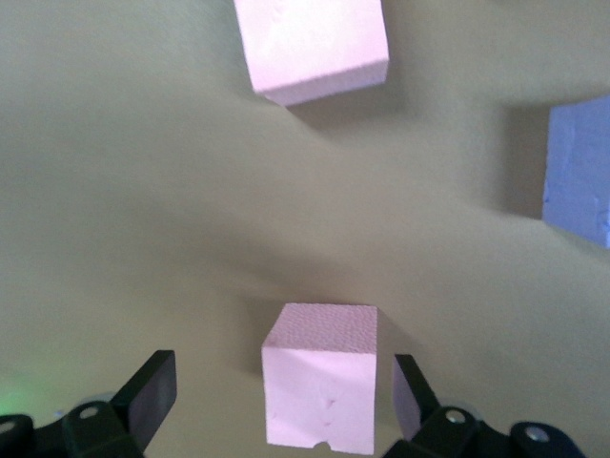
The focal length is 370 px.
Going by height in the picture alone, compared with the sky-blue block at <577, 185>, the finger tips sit lower.
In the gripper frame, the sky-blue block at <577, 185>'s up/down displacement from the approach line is 0.08 m up.
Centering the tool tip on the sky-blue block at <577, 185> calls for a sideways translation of 0.14 m to the right.
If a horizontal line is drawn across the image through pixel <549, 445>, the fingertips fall above it.
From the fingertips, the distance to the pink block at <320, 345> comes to 0.03 m.
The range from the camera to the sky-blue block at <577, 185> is 0.17 m.
